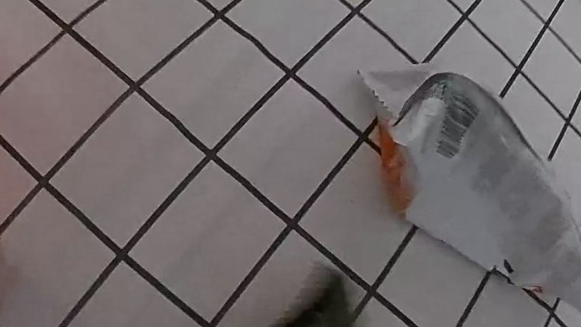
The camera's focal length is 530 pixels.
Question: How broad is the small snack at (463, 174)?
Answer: Approximately 5.2 centimetres.

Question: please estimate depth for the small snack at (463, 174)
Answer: Approximately 19.7 centimetres.

